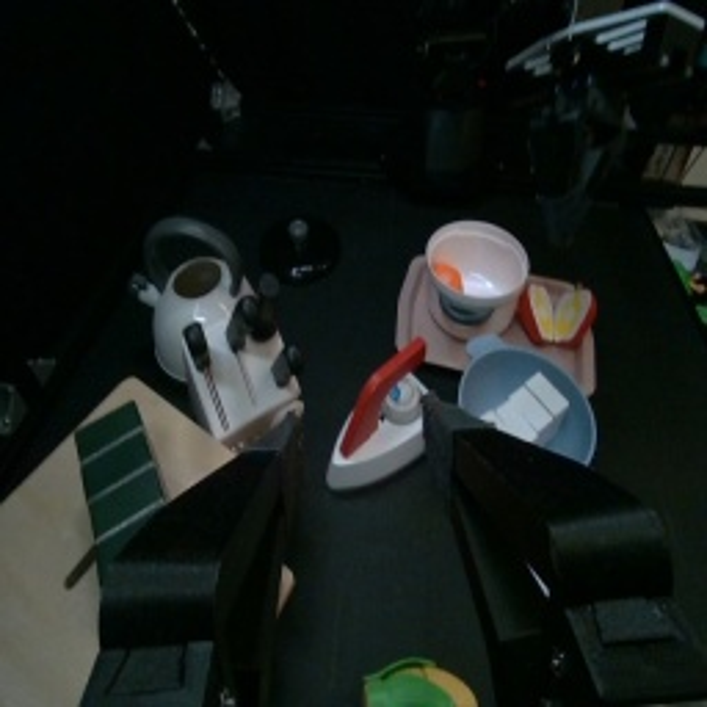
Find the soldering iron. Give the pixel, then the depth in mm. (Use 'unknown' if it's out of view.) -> unknown
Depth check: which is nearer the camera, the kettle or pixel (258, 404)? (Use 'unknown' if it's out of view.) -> Pretty sure it's pixel (258, 404).
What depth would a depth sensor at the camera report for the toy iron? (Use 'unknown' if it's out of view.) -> That's 381 mm.
